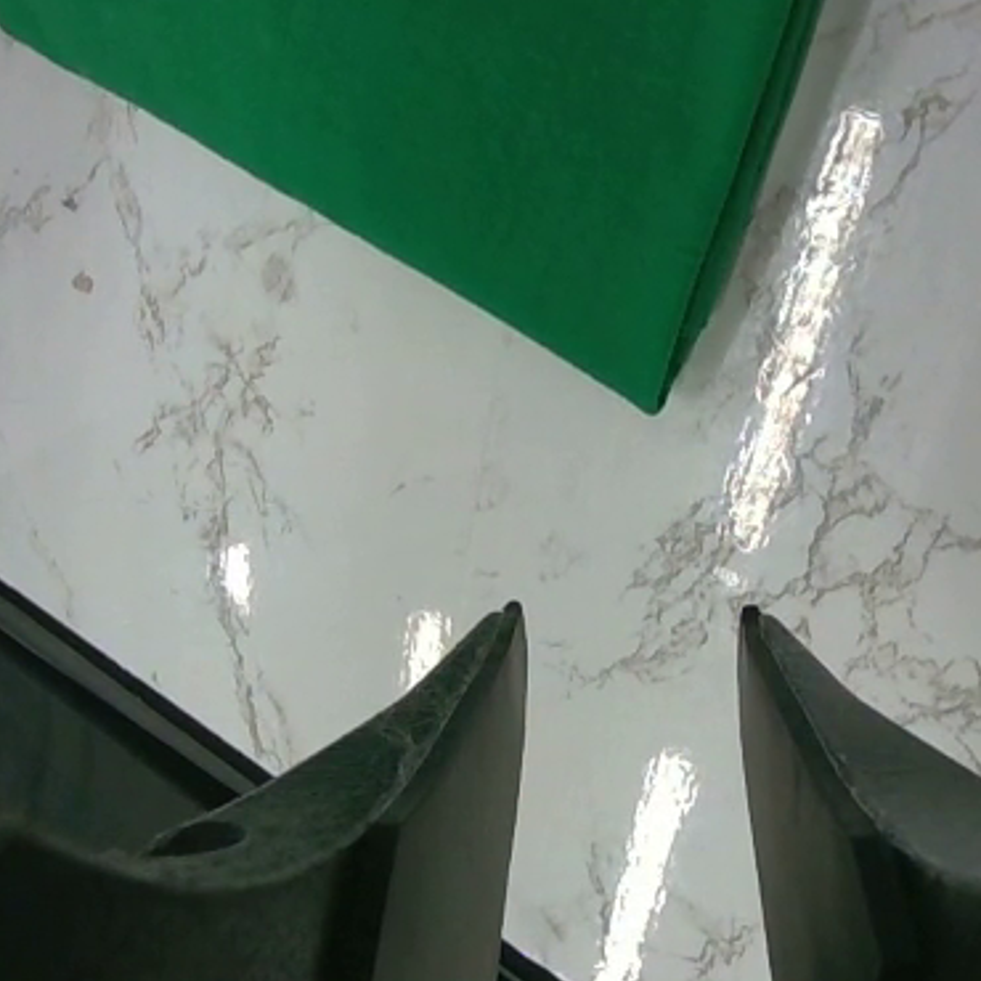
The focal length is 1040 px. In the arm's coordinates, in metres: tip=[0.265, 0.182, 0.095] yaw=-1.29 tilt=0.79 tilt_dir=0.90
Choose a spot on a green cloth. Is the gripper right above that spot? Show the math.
Green cloth: at (515, 64)
Spot straight below the gripper: (833, 505)
Gap right in the image ≈ -0.060 m
Gap up in the image ≈ 0.089 m
Image right, in the arm's axes = (cos(yaw), sin(yaw)) = (cos(-1.29), sin(-1.29)) = (0.277, -0.961)
Image up, in the arm's axes = (-sin(yaw), cos(yaw)) = (0.961, 0.277)
Move = gap right * image right + gap up * image up = -0.060 * (0.277, -0.961) + 0.089 * (0.961, 0.277) = (0.069, 0.082) m
Target = tip + move = (0.265, 0.182) + (0.069, 0.082) = (0.334, 0.264) m
Distance to move = sqrt(0.069^2 + 0.082^2) = 0.107 m
Lined up (within 0.02 m)? 0.107 >= 0.02, so no
